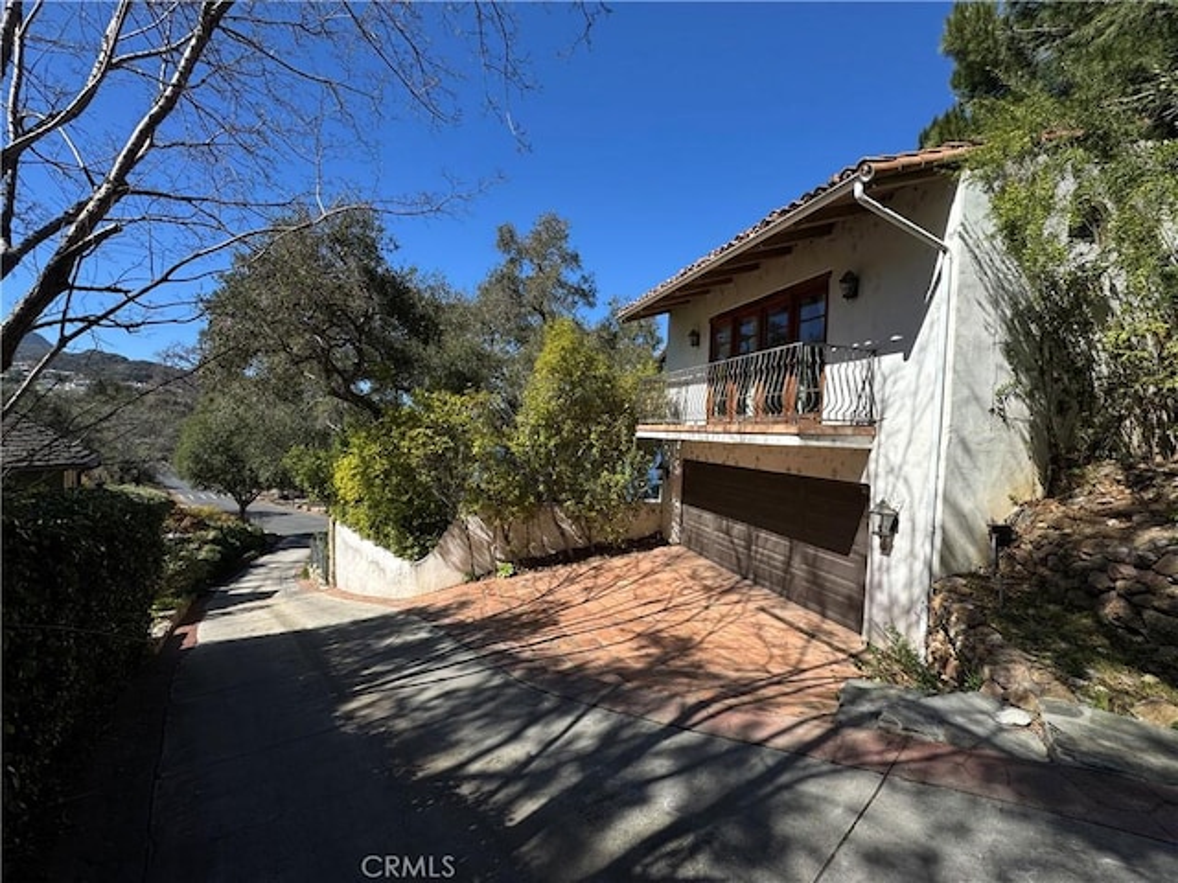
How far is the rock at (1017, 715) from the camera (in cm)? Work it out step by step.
Opposite edges: (995, 715), (1033, 718)
True size ≈ 25.8 cm
Size in pixels = √((1033 - 995)² + (718 - 715)²) = 38 px
Focal length ≈ 600 px
Depth = focal length × true size / size in pixels = 600 × 25.8 / 38 = 407.4 cm
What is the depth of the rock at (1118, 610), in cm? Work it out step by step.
Opposite edges: (1101, 602), (1144, 626)
True size ≈ 37.7 cm
Size in pixels = √((1144 - 1101)² + (626 - 602)²) = 49 px
Depth = focal length × true size / size in pixels = 600 × 37.7 / 49 = 461.6 cm
